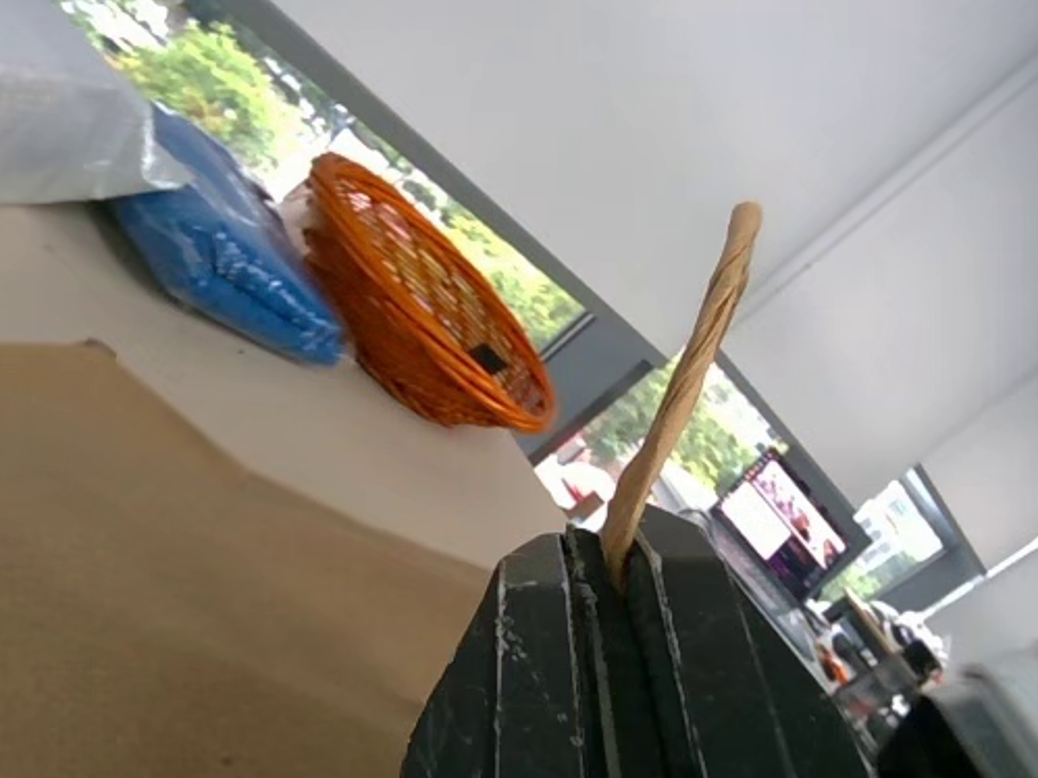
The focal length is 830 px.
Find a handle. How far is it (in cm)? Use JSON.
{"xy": [727, 288], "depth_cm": 8.2}
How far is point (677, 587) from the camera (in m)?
0.07
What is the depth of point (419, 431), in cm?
57.1
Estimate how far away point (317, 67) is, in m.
0.60
